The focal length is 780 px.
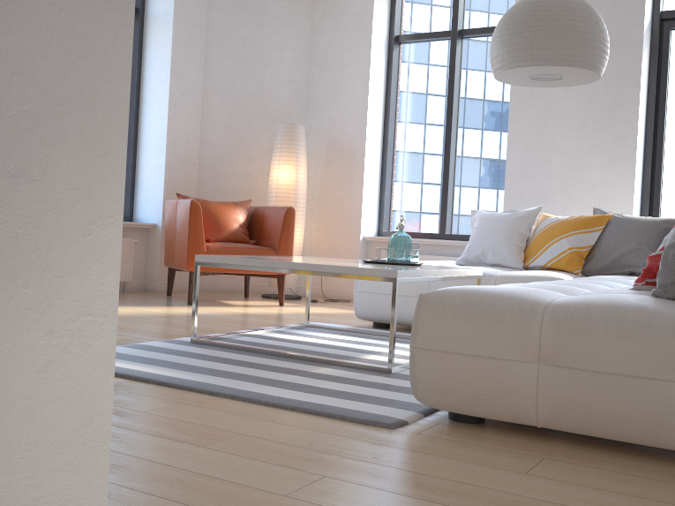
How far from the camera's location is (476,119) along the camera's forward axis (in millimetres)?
7063

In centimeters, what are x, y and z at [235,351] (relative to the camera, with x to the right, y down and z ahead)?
(-48, 46, 365)

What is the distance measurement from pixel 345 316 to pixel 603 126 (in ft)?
8.16

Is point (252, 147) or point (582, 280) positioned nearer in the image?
point (582, 280)

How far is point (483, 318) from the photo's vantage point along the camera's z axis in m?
2.39

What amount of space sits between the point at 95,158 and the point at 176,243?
5.40m

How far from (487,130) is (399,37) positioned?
1.26m

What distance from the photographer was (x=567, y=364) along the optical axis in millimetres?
2274

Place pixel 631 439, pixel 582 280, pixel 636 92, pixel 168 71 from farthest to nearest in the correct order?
pixel 168 71
pixel 636 92
pixel 582 280
pixel 631 439

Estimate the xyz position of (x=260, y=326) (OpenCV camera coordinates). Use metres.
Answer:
(-0.47, 0.45, 4.79)

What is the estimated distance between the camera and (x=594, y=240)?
4986 millimetres

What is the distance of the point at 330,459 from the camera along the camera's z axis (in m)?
2.01

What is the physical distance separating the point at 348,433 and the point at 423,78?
18.1 ft

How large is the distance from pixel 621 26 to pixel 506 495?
512cm

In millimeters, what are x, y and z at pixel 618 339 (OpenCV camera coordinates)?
(782, 240, 2207)

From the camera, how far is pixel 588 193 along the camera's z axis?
614 centimetres

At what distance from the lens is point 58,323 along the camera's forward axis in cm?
73

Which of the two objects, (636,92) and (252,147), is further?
(252,147)

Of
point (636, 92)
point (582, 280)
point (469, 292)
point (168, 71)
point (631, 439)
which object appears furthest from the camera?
point (168, 71)

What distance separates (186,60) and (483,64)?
2652 millimetres

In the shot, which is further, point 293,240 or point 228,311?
point 293,240

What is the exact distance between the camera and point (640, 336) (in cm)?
218

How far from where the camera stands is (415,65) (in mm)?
7362
